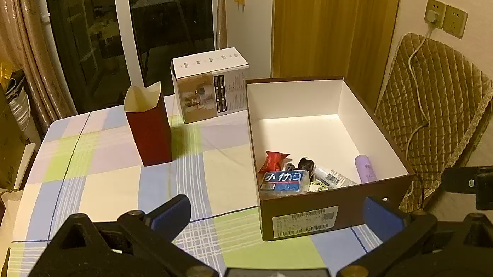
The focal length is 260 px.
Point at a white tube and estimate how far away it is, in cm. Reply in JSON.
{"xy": [333, 178], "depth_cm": 48.7}
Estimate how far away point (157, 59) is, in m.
1.740
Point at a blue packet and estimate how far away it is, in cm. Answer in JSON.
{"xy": [283, 182], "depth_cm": 45.3}
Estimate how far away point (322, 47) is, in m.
0.850
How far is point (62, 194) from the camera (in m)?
0.434
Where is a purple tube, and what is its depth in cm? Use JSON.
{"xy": [365, 168], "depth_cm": 50.5}
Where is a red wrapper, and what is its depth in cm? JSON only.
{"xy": [274, 160], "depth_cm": 52.2}
